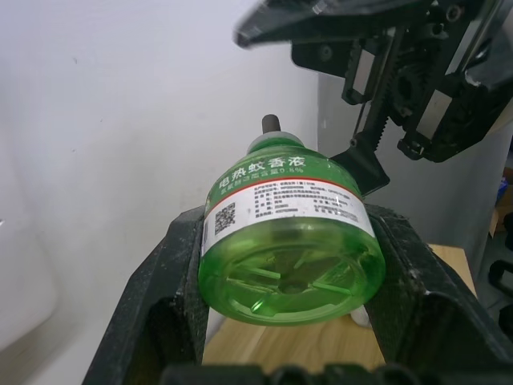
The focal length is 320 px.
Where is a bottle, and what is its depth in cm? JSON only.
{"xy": [288, 241], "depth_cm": 6.0}
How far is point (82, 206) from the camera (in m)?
0.269
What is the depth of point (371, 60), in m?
0.136
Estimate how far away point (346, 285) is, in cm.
7.3
